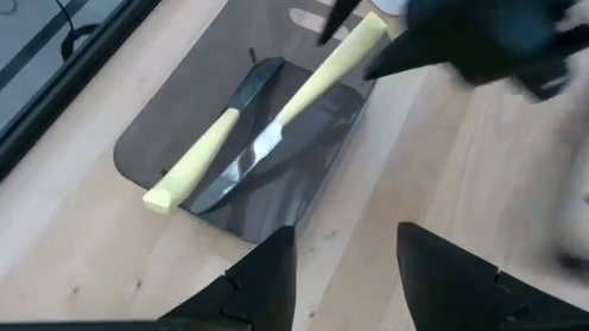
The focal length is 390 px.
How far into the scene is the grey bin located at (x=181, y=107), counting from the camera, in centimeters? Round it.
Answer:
30 centimeters
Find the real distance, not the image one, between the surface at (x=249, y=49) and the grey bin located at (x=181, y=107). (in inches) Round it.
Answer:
4 inches
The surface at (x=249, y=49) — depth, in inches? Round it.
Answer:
14 inches
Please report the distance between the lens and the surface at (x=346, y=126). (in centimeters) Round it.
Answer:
35 centimeters
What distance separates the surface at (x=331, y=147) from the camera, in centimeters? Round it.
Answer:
35 centimeters
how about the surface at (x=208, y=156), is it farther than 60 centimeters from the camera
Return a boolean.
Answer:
False
